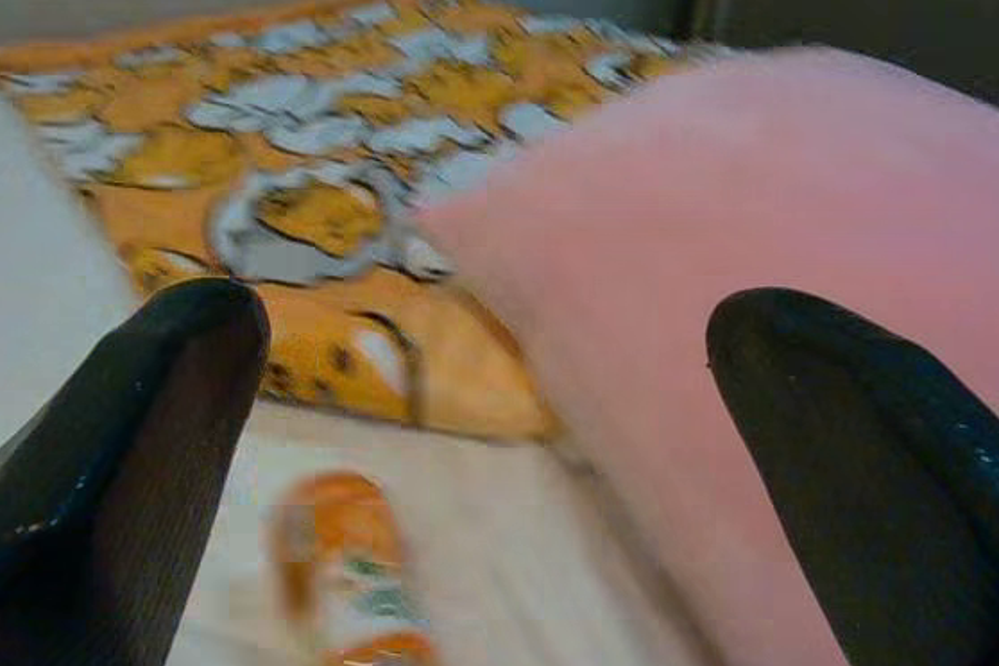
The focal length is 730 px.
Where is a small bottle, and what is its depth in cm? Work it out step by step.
Position in the image: (335, 543)
Edges: (283, 605), (403, 568)
Apparent size = √((403 - 283)² + (605 - 568)²) = 126 px
Real size ≈ 4.8 cm
Depth = focal length × real size / apparent size = 730 × 4.8 / 126 = 27.8 cm
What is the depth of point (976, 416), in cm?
6.5
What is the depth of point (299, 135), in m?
0.74
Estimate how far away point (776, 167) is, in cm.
28.2
